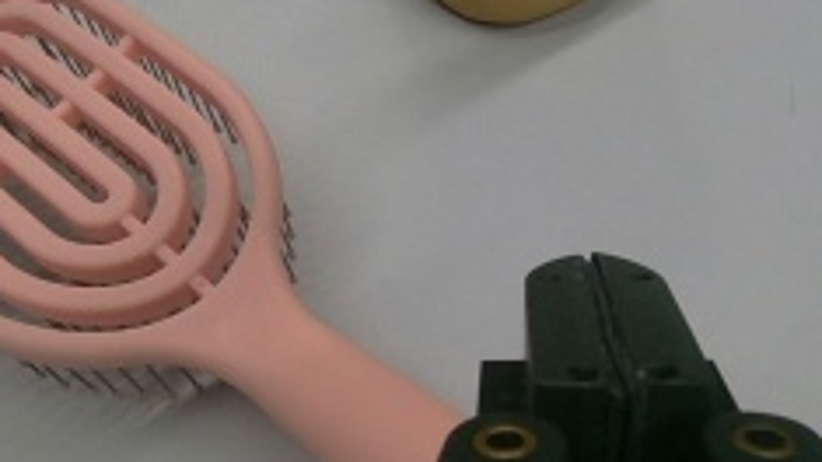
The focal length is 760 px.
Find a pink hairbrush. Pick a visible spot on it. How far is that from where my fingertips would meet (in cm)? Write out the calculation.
Where the fingertips would meet: pixel (572, 327), depth ≈ 11.4 cm
Pink hairbrush: pixel (29, 152), depth ≈ 15.8 cm
Ahead = object depth − fingertip depth = 15.8 − 11.4 = 4.4 cm
Right of the fingertips ≈ -11.0 cm
Down from the fingertips ≈ -3.4 cm
Straight-line distance = √(ahead² + right² + down²) = √(4.4² + (-11.0)² + (-3.4)²) = 12.3 cm
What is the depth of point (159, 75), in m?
0.172
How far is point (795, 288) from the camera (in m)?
0.194
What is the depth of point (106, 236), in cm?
15.4
